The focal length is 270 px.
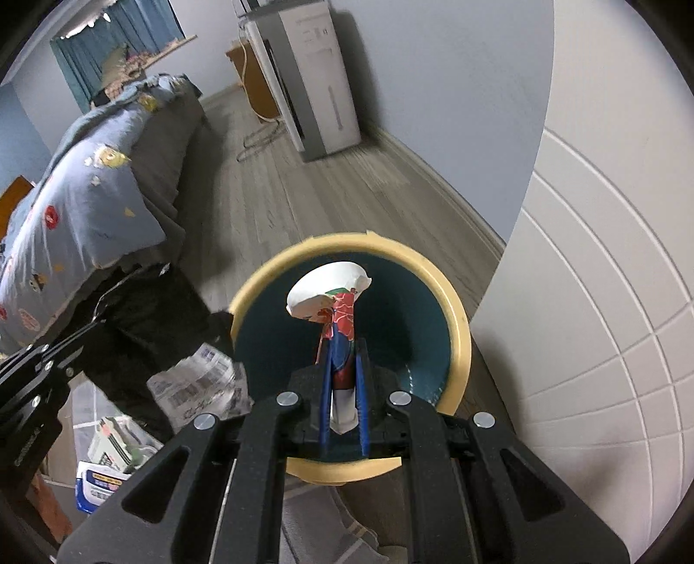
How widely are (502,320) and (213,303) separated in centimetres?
65.4

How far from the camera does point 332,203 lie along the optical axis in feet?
2.430

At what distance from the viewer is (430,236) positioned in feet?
1.991

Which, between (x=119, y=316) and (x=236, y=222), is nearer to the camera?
(x=119, y=316)

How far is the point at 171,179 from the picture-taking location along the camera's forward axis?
0.856 m

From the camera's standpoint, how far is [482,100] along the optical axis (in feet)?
1.060

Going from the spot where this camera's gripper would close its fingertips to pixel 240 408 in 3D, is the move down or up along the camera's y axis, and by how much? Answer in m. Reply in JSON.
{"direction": "down", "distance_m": 0.048}

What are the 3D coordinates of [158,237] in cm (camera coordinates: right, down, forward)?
(-50.4, -12.8, 59.8)

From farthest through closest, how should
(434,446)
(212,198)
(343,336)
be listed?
(212,198) → (343,336) → (434,446)

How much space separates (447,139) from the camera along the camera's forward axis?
48.8 cm

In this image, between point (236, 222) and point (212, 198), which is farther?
point (212, 198)

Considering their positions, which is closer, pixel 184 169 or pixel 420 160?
pixel 420 160

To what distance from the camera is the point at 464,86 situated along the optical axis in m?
0.340

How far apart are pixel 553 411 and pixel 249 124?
1.754m

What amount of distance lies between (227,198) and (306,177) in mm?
314

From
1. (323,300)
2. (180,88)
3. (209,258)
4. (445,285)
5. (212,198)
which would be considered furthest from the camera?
(180,88)

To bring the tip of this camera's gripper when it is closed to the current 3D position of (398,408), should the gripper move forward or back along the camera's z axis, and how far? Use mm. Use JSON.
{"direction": "back", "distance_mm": 55}

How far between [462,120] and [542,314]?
0.390 meters

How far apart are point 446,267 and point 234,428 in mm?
557

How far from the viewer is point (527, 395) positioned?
28.9cm

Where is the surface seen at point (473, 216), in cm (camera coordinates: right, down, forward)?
(28.8, -14.9, 52.5)

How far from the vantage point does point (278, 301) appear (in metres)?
0.329

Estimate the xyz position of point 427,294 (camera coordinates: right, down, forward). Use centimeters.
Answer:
(8.8, 1.0, 27.1)

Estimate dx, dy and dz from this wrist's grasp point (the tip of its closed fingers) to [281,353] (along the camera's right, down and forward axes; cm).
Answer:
(-8.9, 6.2, 23.5)

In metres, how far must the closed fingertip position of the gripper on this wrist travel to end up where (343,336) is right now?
0.025

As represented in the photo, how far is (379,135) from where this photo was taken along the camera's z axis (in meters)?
0.815

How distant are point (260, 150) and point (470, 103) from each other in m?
0.958
